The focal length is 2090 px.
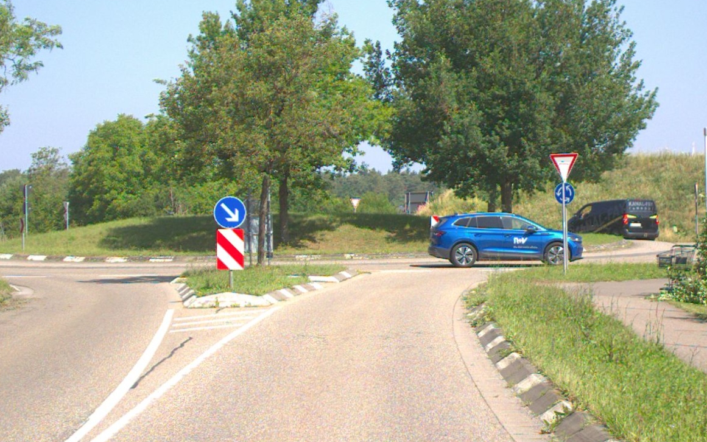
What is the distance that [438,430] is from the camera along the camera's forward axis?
49.9ft

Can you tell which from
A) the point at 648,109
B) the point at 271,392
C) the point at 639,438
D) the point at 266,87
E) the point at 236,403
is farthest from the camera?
the point at 648,109

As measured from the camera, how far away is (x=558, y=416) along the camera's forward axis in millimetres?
16169

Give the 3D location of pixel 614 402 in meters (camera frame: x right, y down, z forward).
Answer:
(1.90, 1.31, 15.15)

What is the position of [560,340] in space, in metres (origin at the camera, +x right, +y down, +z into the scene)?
(2.26, 1.30, 22.78)

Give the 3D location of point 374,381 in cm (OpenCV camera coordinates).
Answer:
(20, 151, 1972)

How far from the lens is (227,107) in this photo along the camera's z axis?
5180 cm

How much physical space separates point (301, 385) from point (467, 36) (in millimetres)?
54270

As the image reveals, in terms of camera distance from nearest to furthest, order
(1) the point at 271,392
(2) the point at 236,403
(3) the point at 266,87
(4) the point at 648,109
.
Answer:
(2) the point at 236,403 → (1) the point at 271,392 → (3) the point at 266,87 → (4) the point at 648,109

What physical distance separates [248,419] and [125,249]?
5169cm

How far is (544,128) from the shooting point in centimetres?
6901

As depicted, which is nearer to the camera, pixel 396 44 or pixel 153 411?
pixel 153 411

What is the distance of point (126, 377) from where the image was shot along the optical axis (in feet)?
66.1

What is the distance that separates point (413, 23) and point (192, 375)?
52682mm

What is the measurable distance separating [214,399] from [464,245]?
1735 inches

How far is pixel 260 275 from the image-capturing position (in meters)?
45.8

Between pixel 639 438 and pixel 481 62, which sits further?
pixel 481 62

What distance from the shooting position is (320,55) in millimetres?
52571

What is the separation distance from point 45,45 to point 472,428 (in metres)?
31.0

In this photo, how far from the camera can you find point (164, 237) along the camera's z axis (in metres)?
71.0

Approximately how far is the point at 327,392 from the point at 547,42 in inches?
2058

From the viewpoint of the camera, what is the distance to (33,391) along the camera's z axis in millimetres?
18633

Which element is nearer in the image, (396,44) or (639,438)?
(639,438)
